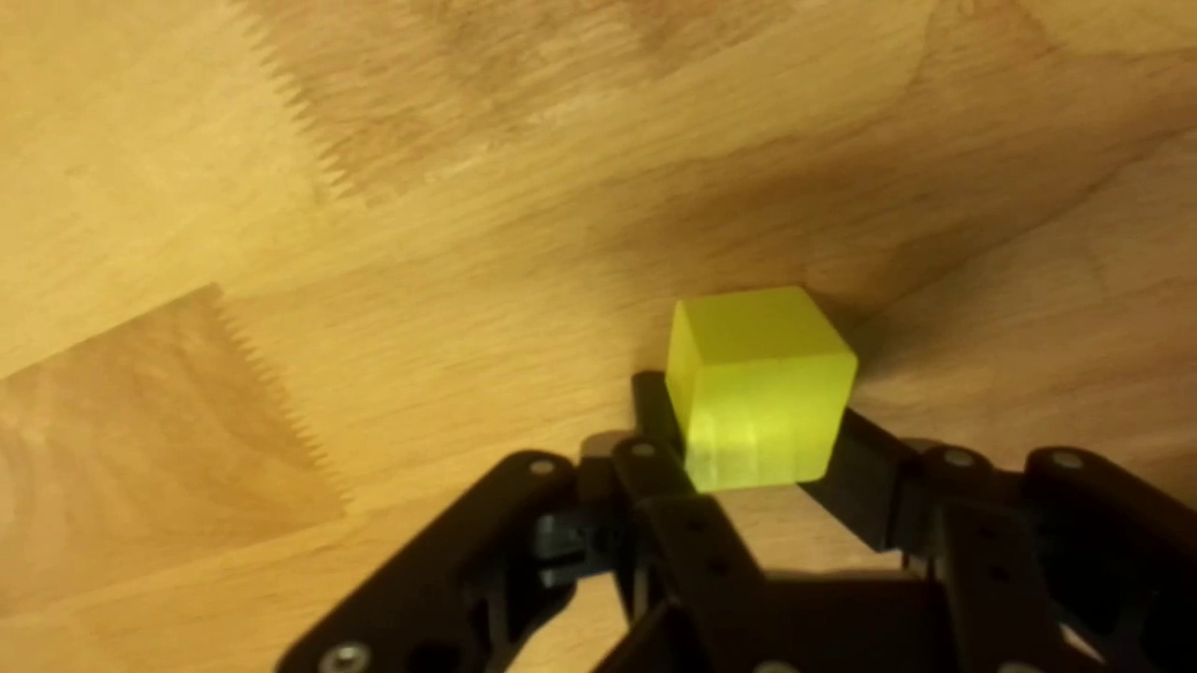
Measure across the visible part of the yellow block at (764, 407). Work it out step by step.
Actual span ~ 4.1 cm
Opposite edges: (754, 291), (772, 486)
Span in pixels = sqrt((772 - 754)**2 + (486 - 291)**2) = 196 px
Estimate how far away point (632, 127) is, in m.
0.146
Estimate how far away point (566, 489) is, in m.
0.116
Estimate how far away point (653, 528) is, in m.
0.097
